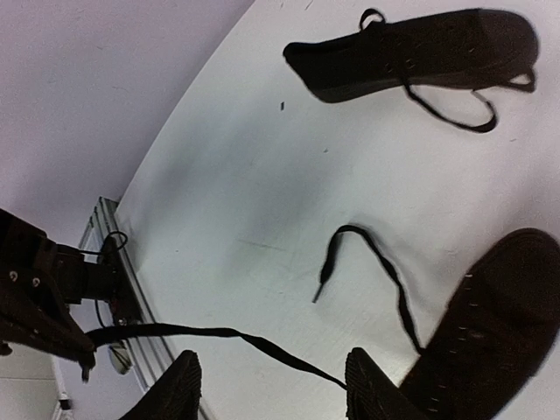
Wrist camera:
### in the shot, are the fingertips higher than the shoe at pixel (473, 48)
no

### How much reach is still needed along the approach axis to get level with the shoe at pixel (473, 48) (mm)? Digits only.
171

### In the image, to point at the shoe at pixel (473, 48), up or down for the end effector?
up

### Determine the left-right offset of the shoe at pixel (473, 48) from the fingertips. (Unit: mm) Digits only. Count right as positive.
168

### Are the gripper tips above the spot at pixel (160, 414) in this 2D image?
yes

